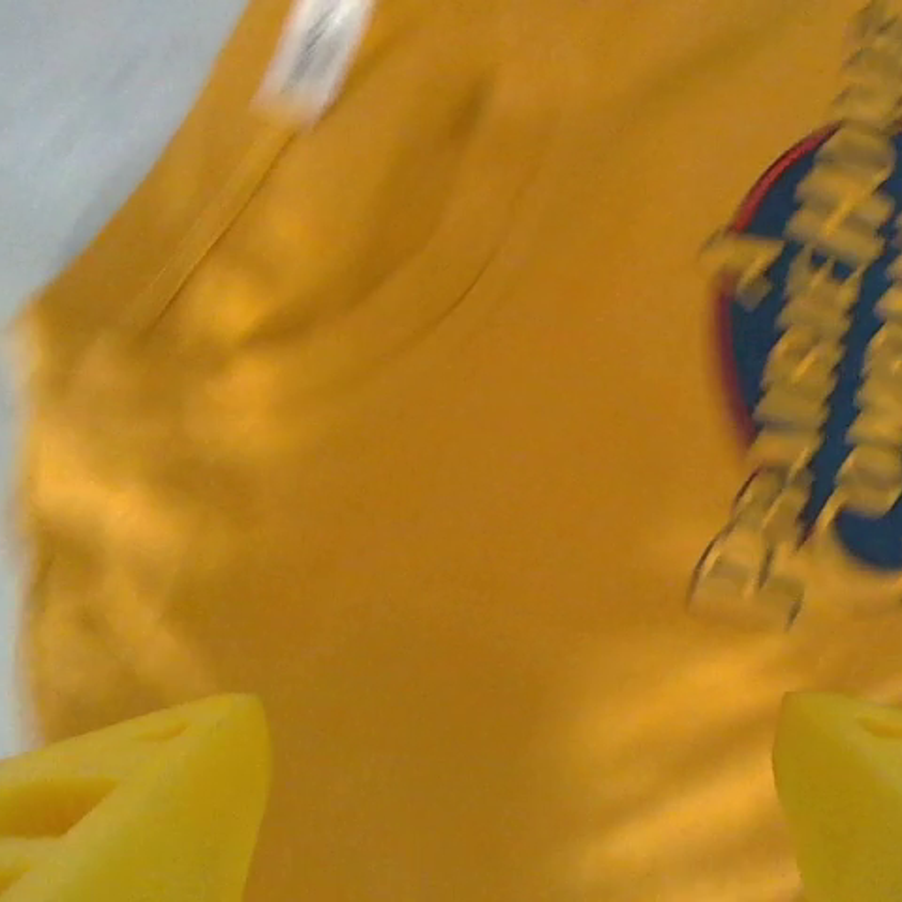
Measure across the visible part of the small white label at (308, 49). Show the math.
Actual size ≈ 1.9 cm
Edges: (282, 39), (350, 67)
Apparent size = √((350 - 282)² + (67 - 39)²) = 74 px
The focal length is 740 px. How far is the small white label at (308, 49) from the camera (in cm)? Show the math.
Distance = focal length · actual size / apparent size = 740 · 1.9 / 74 = 19.0 cm
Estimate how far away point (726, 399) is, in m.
0.218
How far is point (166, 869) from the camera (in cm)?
6.9
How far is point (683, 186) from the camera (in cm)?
21.8
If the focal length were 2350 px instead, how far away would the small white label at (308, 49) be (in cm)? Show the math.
Distance = focal length · actual size / apparent size = 2350 · 1.9 / 74 = 60.3 cm
